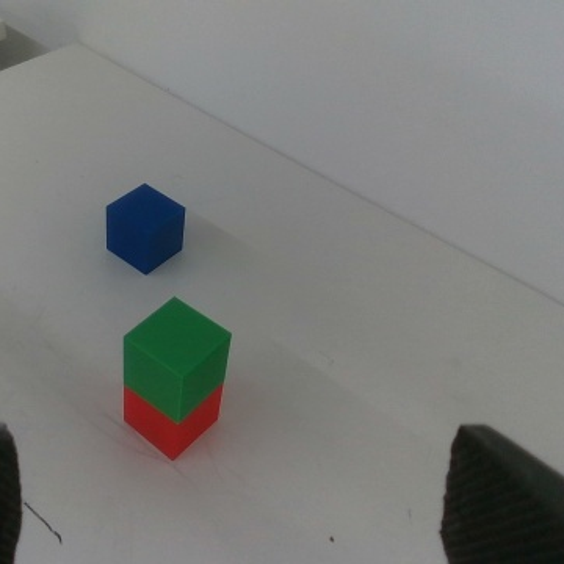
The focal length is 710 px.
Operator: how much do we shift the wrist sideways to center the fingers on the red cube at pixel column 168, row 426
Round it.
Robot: 3 cm to the left
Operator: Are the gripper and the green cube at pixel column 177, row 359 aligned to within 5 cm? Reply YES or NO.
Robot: NO
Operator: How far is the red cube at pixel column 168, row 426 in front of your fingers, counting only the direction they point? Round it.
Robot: 31 cm
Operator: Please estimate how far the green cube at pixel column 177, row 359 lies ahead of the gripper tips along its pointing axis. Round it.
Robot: 29 cm
